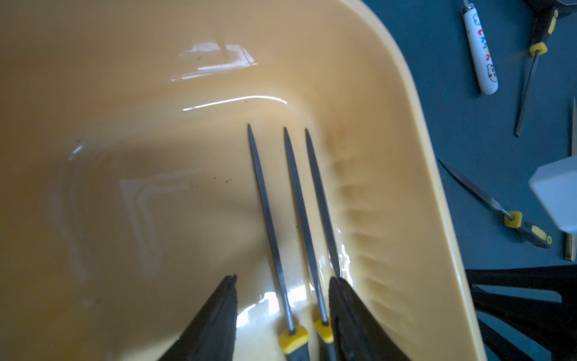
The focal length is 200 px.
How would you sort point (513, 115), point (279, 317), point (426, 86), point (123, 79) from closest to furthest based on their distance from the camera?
point (123, 79), point (279, 317), point (426, 86), point (513, 115)

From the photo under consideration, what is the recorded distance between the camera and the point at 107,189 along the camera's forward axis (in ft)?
0.319

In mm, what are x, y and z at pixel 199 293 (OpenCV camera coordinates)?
(-47, 58, 108)

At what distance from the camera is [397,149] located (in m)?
0.091

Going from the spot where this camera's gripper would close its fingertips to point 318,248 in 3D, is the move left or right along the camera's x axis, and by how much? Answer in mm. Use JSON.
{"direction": "right", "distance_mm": 20}

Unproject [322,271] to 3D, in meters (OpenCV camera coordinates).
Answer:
(0.024, 0.058, 0.133)

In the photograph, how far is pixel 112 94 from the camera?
0.094m

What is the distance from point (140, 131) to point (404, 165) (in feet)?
0.423

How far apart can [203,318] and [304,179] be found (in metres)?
0.087

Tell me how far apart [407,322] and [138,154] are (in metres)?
0.167

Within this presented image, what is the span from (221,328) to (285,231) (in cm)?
6.1

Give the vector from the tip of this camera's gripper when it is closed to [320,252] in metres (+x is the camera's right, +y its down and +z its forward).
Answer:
(0.022, -0.004, 0.038)

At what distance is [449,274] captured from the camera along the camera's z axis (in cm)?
8.5

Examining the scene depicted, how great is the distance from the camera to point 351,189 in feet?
0.414

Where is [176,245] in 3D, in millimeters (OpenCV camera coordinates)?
(-58, 34, 106)

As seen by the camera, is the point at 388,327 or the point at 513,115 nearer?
the point at 388,327

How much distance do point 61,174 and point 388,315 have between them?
7.29 inches

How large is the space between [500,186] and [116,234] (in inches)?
12.93

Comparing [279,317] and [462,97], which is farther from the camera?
[462,97]

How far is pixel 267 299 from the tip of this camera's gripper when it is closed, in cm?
3.3

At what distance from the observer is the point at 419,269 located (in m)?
0.097

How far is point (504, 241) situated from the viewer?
208 millimetres

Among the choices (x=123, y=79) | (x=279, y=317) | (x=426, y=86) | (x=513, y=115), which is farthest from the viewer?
(x=513, y=115)

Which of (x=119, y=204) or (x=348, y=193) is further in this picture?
(x=348, y=193)

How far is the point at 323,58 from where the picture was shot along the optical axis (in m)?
0.094

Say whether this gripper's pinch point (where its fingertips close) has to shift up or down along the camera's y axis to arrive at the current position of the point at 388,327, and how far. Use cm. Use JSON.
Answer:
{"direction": "down", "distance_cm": 3.7}

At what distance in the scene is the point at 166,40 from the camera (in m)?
0.079
